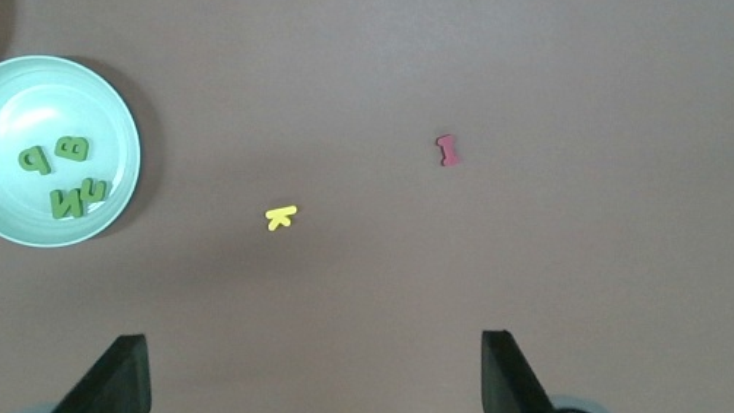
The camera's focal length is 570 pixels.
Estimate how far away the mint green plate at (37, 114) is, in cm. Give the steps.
Real size: about 19.7 cm
Opposite edges: (42, 56), (42, 245)
Size in the image = 245 - 56 = 189 px
Depth = focal length * real size / size in the image = 570 * 19.7 / 189 = 59.4 cm
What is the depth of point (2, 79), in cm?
57.3
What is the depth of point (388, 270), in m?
0.627
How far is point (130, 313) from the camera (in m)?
0.620
